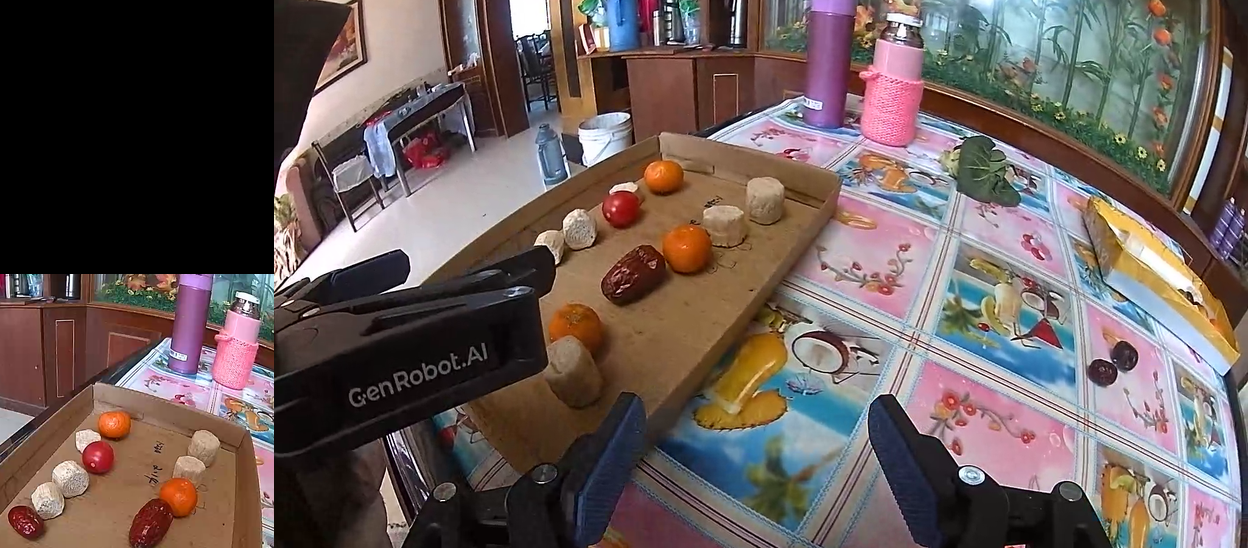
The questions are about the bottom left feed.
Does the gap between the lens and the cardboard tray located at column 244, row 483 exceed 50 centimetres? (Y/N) N
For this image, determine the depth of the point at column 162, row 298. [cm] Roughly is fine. 137
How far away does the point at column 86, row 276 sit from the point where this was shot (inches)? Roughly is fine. 54
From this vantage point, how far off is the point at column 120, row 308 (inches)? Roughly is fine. 55
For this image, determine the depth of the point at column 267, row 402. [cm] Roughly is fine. 51
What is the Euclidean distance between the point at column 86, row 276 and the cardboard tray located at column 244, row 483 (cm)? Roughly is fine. 143
